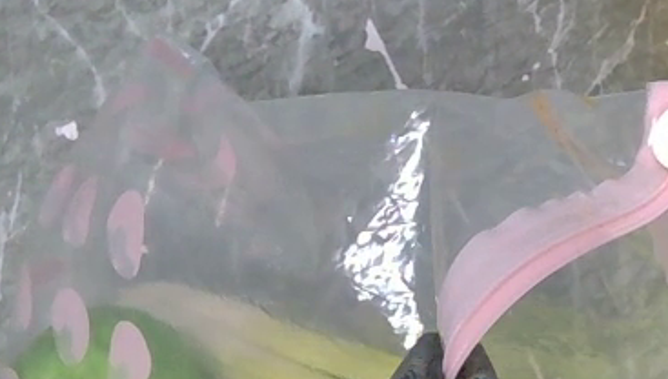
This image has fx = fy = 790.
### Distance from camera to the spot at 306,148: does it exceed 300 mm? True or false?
true

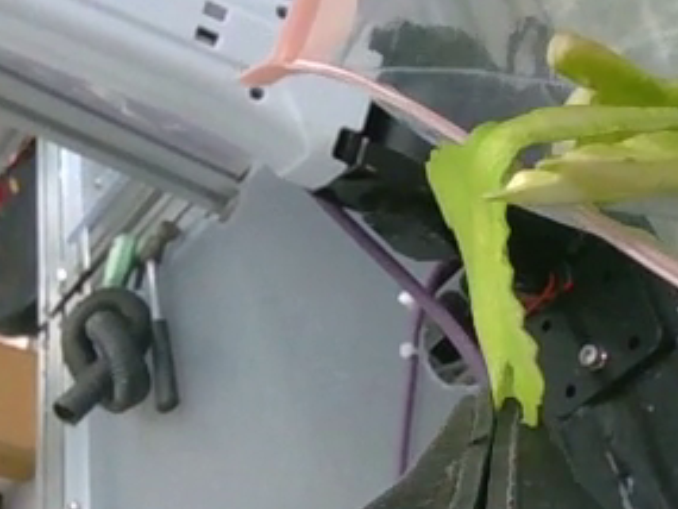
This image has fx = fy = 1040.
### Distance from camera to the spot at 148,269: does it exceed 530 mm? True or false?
true

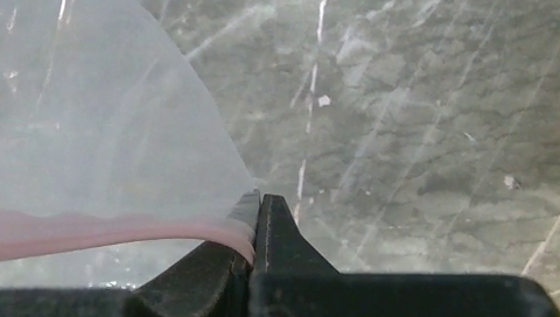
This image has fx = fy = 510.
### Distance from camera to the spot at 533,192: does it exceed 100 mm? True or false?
true

